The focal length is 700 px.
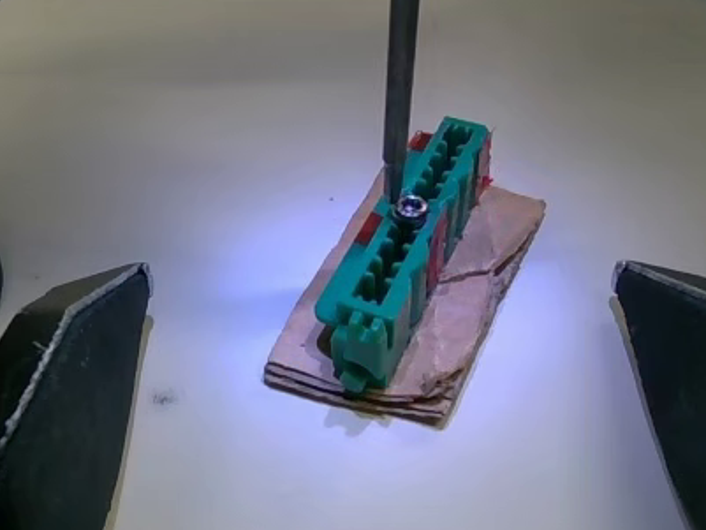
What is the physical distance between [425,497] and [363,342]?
21mm

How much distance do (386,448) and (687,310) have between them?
1.63 inches

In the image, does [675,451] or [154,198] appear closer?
[675,451]

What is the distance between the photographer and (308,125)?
13.7cm

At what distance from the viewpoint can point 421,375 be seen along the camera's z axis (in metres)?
0.099

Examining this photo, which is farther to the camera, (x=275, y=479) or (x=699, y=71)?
(x=699, y=71)

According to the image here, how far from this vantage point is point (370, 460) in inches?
3.67

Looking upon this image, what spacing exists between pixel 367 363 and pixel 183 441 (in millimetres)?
27

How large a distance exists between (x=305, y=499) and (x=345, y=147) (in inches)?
2.70

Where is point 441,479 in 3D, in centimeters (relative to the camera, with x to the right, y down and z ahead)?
(1.1, 2.7, 9.1)

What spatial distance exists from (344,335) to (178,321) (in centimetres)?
3.0

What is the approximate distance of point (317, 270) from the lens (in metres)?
0.114

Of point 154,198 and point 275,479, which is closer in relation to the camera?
point 275,479

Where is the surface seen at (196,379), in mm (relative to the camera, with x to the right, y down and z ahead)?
(-23, 16, 101)

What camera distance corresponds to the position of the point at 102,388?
0.082 metres

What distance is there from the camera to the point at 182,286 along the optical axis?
4.39 inches

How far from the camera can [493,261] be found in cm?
11.2

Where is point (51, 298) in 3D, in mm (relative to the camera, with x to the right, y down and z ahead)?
(-36, 4, 81)

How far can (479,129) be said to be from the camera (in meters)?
0.109

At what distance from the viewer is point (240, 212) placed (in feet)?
0.400
